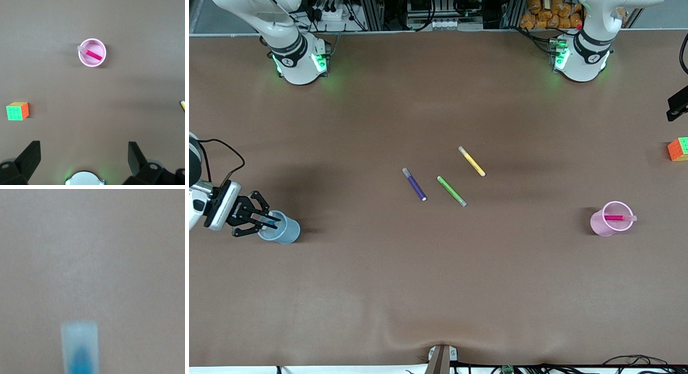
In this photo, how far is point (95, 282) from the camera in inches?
14.05

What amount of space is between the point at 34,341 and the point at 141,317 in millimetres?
104

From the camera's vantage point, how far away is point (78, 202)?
1.411 ft

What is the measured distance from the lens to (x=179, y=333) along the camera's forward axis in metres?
0.31

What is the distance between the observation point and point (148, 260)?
366 mm

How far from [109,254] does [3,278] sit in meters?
0.12

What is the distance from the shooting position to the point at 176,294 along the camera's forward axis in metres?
0.34

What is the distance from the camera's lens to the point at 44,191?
44.9cm

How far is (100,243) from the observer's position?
387 mm

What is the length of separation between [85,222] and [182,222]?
0.372 ft

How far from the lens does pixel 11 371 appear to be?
0.31 m

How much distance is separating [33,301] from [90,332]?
7.6 centimetres

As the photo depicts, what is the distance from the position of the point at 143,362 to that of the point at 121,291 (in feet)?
0.26

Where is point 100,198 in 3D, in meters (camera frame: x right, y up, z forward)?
(0.010, 0.103, 0.430)

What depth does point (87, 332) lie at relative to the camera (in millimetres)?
314

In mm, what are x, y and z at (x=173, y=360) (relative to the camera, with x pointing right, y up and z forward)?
(72, -70, 299)

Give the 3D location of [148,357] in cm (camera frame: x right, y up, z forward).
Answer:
(5.0, -6.8, 30.3)

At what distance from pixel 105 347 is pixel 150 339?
0.04 m
